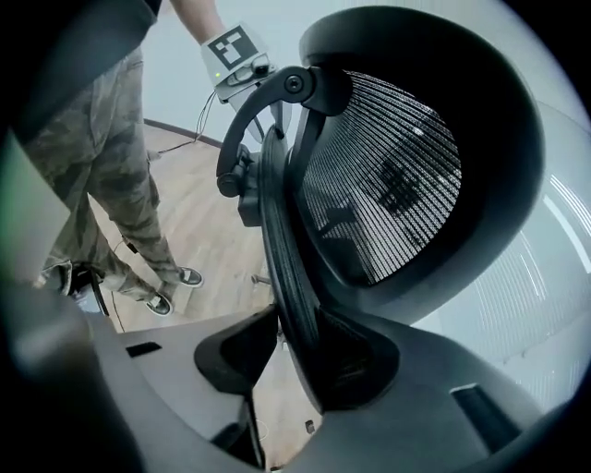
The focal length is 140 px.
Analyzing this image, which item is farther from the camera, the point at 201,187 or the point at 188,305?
the point at 201,187

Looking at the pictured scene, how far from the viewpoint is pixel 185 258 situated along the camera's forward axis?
0.775 m

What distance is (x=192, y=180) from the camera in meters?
1.099

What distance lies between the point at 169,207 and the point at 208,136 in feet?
4.083

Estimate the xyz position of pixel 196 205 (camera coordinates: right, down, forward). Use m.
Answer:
(-0.837, -0.244, 1.002)

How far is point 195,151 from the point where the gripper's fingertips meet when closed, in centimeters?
198.8

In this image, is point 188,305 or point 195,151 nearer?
point 188,305

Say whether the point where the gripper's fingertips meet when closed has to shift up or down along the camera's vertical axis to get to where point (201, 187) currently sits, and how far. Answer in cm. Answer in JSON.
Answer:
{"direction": "up", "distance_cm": 49.9}

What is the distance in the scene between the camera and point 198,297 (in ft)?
2.302

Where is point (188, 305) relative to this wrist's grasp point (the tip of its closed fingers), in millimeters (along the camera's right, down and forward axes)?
(-631, 363, 545)

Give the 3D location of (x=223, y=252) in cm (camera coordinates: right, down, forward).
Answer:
(-53.3, 12.8, 93.3)

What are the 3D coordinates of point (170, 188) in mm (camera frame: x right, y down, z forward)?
(-1105, -402, 939)

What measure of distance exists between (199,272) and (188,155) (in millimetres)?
1366

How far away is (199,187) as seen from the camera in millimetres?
1102

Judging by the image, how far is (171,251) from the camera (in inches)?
29.18

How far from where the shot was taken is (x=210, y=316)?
68.5 centimetres

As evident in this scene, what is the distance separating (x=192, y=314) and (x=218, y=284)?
0.247 m

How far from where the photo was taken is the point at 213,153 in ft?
4.718

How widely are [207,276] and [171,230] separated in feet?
1.444

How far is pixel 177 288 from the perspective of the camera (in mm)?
662

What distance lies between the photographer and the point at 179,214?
890 mm

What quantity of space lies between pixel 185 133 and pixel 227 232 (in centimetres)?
168.6

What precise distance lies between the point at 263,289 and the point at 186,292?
1.668 feet
